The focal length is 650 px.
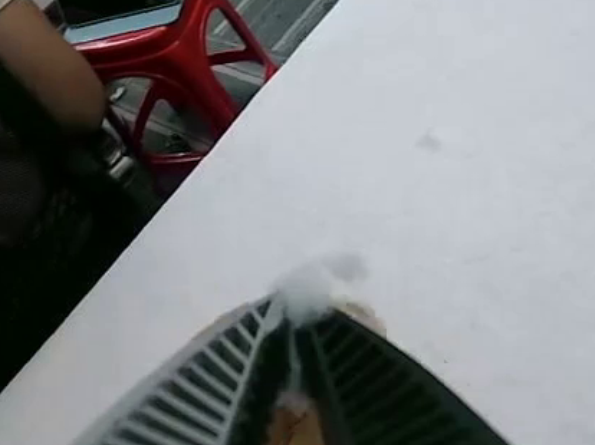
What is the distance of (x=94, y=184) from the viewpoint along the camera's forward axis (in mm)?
721

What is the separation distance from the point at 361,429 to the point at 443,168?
1.170 ft

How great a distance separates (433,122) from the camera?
461mm

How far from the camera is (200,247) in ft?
1.562

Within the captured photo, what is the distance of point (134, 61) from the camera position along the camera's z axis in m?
1.207

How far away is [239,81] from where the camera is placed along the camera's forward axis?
165.4cm

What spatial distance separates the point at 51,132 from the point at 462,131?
397mm

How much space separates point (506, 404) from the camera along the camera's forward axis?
0.346 meters

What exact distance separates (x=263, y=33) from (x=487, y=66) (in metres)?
1.431

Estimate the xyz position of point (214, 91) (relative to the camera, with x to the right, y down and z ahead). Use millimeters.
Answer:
(-167, -265, 1304)

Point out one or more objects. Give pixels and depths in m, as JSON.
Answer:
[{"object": "red stool", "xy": [178, 50], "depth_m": 1.201}]

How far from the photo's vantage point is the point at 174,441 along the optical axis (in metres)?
0.091

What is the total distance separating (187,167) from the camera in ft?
4.627

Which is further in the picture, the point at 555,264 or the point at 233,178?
the point at 233,178

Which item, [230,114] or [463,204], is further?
[230,114]

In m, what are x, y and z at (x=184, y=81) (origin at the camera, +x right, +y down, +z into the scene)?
(-0.219, -0.275, 1.257)

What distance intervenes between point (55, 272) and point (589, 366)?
0.577m

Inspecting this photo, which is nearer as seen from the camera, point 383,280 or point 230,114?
point 383,280
